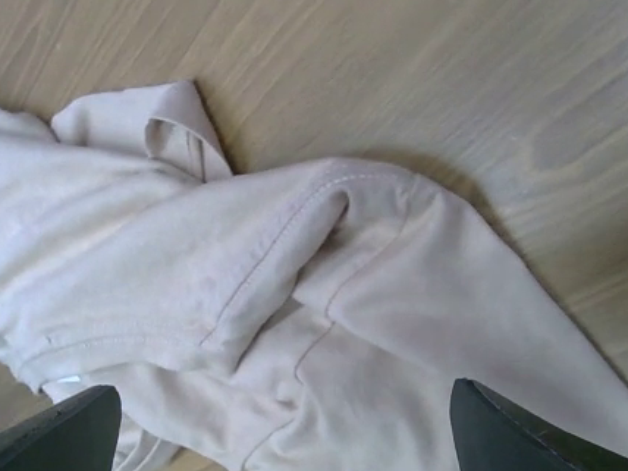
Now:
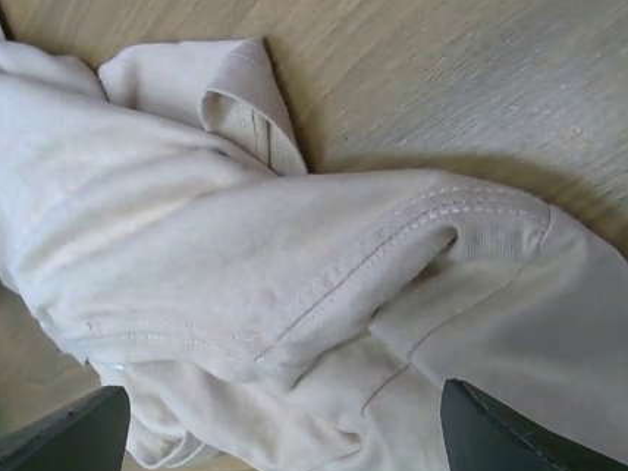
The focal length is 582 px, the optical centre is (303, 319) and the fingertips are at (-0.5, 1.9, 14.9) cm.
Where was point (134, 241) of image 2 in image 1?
[89, 256]
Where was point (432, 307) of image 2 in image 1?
[341, 268]
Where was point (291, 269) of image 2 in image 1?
[225, 254]
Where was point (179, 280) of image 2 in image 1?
[131, 284]
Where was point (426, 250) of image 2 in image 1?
[327, 214]
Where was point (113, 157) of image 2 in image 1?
[67, 189]
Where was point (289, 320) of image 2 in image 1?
[227, 296]
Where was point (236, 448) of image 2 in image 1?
[189, 438]
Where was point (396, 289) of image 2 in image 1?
[310, 252]
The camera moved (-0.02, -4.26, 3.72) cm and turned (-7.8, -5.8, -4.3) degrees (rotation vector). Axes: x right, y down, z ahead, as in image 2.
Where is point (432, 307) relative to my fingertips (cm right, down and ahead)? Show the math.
In image 1: (341, 268)
Lens distortion: small
Corrected for the turn = (341, 268) rotated by (7.8, 5.8, 4.3) degrees = (409, 191)
Parallax in y = 191 - 307 = -116 px
Pixels from centre = 191 - 319 = -128 px
Depth = (focal length * move down - pixels from centre * move ahead) / parallax = (582 * (-4.26) - (-128) * 3.72) / (-116) = (-2479.32 - (-476.16)) / (-116) = -2003.16 / (-116) = 17.3 cm
Right of the camera = (x - centre x) * depth / focal length = (432 - 303) * 17.3 / 582 = 3.8 cm
Down from the camera = (y - centre y) * depth / focal length = (307 - 319) * 17.3 / 582 = -0.4 cm
From the fingertips = (right, down, depth) - fingertips = (3.8, -0.4, 17.3) - (-0.5, 1.9, 14.9) = (4.3, -2.3, 2.4) cm
Is that point where the fingertips would close? no
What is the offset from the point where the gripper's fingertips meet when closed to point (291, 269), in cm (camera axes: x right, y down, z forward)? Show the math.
In image 1: (225, 254)
Lens distortion: small
Corrected for the turn = (225, 254) rotated by (7.8, 5.8, 4.3) degrees = (291, 169)
Parallax in y = 169 - 269 = -100 px
Pixels from centre = 169 - 319 = -150 px
Depth = (focal length * move down - pixels from centre * move ahead) / parallax = (582 * (-4.26) - (-150) * 3.72) / (-100) = (-2479.32 - (-558)) / (-100) = -1921.32 / (-100) = 19.2 cm
Right of the camera = (x - centre x) * depth / focal length = (291 - 303) * 19.2 / 582 = -0.4 cm
Down from the camera = (y - centre y) * depth / focal length = (269 - 319) * 19.2 / 582 = -1.6 cm
From the fingertips = (right, down, depth) - fingertips = (-0.4, -1.6, 19.2) - (-0.5, 1.9, 14.9) = (0.1, -3.5, 4.3) cm
Is that point where the fingertips would close? no
